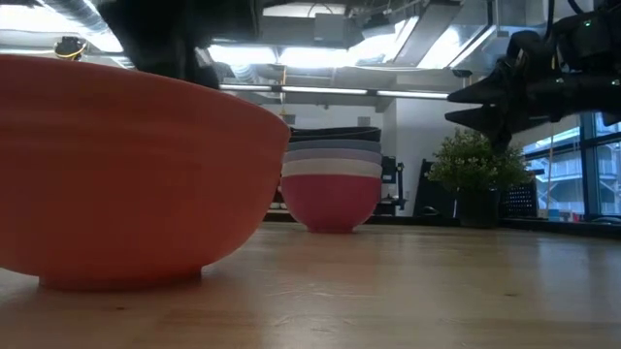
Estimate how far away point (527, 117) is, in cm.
43.8
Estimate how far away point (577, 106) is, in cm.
41.7
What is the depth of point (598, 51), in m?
0.409
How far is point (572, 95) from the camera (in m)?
0.404
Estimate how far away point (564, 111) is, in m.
0.425
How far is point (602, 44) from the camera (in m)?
0.410
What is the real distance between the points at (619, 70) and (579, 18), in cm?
8.7
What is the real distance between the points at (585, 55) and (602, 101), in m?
0.064
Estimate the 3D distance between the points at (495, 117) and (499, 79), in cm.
6.8
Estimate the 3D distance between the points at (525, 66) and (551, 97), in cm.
8.3
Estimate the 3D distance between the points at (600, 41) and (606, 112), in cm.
9.5
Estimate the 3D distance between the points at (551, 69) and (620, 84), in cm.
7.6
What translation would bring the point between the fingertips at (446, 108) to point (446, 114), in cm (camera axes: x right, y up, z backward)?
0.6, -0.7, -1.4
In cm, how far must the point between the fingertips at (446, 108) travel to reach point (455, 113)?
2.2
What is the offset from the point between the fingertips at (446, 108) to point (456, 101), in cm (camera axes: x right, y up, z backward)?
0.4, 0.5, 2.3
